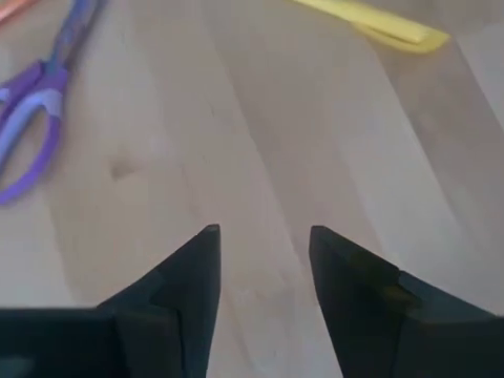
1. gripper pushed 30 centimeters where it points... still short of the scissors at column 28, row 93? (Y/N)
N
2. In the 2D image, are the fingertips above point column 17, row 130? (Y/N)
N
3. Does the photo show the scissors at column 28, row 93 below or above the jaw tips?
above
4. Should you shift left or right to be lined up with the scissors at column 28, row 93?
left
